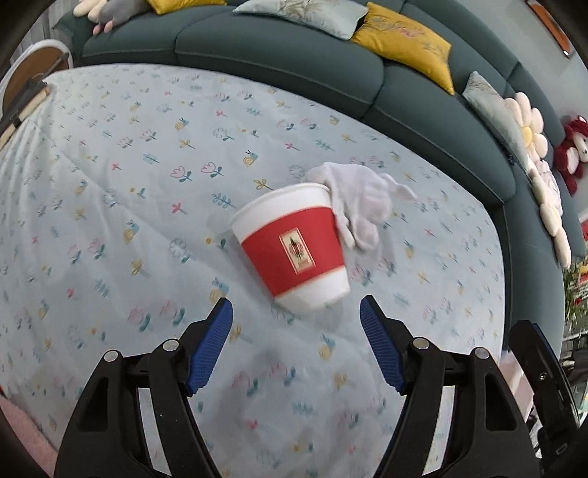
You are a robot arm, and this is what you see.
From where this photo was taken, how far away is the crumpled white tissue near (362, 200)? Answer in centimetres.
18.3
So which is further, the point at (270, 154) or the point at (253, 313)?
point at (270, 154)
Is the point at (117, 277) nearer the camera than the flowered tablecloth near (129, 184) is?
yes
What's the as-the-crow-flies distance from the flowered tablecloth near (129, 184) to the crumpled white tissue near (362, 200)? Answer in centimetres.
22.0
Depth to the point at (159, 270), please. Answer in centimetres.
15.8
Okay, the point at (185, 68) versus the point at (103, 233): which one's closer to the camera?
point at (103, 233)
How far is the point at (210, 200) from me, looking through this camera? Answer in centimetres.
19.1
